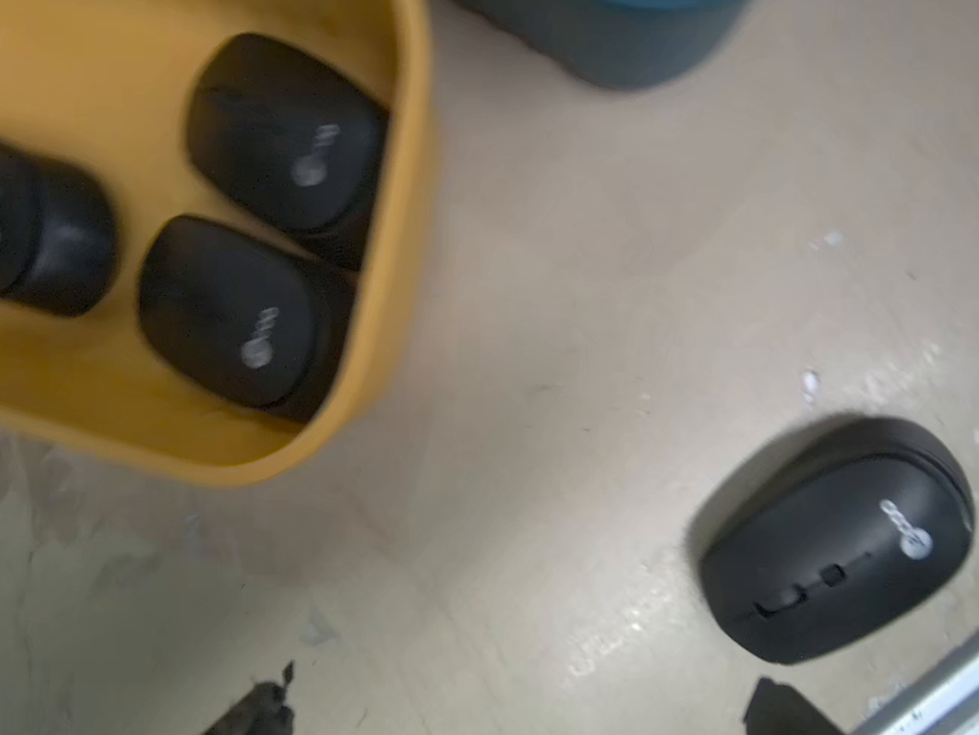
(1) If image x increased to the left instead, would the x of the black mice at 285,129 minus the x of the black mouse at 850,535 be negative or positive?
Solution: Positive
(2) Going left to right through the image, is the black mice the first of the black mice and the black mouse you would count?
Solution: Yes
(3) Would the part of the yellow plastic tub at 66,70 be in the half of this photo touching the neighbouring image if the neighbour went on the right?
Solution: No
